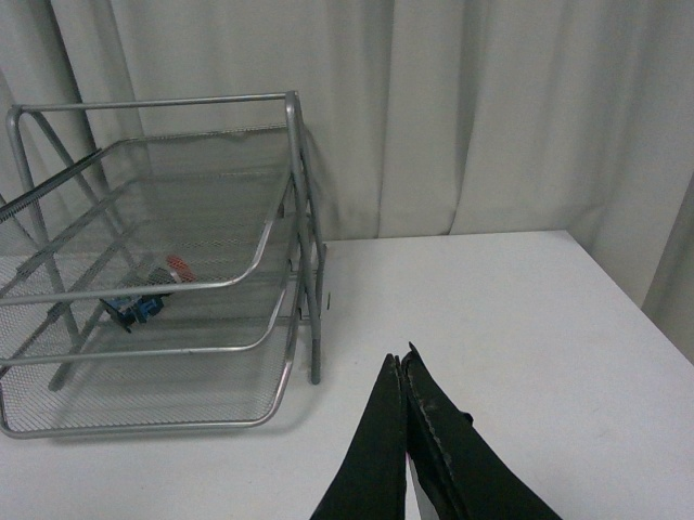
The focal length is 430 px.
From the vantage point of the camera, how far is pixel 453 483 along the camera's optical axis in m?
0.062

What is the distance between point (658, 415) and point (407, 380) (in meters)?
0.442

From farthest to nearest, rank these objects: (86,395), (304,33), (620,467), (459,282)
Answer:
(459,282) → (304,33) → (86,395) → (620,467)

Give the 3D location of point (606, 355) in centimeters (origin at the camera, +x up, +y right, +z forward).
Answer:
(-10.0, 28.5, 47.1)

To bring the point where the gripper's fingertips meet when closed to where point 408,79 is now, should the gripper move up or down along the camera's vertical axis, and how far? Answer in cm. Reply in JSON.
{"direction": "up", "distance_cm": 26.0}

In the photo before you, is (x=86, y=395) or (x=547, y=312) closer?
(x=86, y=395)

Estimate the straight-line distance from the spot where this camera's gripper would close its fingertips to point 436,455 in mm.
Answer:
34

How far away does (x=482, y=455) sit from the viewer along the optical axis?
0.219 feet

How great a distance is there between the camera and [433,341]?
19.76 inches

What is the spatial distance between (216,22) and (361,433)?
0.558 meters

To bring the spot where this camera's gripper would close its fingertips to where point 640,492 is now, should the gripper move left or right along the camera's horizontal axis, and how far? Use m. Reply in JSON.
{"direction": "right", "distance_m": 0.228}

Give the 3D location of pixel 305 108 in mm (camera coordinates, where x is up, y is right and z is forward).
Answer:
(208, -56, 571)

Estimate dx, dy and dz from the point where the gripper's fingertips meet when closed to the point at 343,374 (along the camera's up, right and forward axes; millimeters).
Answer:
(-95, -12, 364)

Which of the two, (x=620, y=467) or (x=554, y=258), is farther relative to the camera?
(x=554, y=258)

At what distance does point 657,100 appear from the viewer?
1.780 ft

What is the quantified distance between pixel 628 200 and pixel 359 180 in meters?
0.392

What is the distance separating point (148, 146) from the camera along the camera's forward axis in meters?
0.592

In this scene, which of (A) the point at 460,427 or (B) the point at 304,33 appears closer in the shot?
(A) the point at 460,427

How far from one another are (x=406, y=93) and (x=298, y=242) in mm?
262

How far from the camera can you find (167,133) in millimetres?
582

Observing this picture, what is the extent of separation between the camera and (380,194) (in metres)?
0.651

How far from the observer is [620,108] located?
56.4 centimetres

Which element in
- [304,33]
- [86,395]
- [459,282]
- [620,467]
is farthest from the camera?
[459,282]

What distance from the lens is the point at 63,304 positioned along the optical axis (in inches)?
18.43

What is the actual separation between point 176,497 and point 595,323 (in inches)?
19.17

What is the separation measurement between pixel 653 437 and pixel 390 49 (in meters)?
0.501

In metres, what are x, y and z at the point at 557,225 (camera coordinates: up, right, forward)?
(0.063, 0.335, 0.684)
